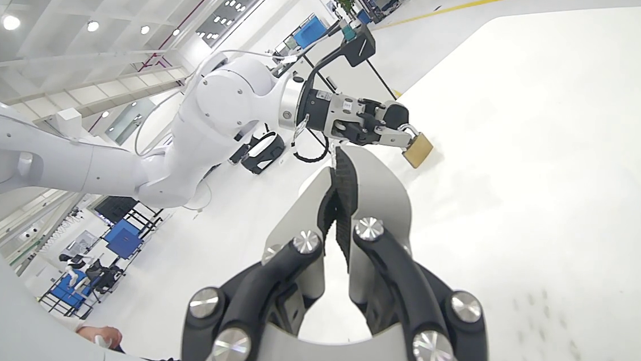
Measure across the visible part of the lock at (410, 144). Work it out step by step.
Real size ≈ 4.3 cm
Opposite edges: (402, 153), (422, 133)
Size in the image = sqrt((422 - 402)^2 + (153 - 133)^2) = 28 px
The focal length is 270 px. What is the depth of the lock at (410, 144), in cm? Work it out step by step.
Distance from the camera = focal length * real size / size in the image = 270 * 4.3 / 28 = 41.5 cm
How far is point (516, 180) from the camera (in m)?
0.270
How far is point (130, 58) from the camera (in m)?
5.395
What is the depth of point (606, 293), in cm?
15.8
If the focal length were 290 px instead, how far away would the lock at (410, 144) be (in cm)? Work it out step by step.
Distance from the camera = focal length * real size / size in the image = 290 * 4.3 / 28 = 44.5 cm
